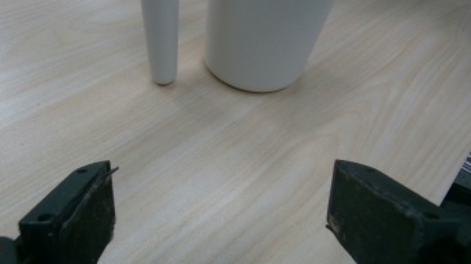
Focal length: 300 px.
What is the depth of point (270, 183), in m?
0.153
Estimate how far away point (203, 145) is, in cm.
16.5
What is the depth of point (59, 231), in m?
0.061
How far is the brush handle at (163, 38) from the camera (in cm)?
17.0
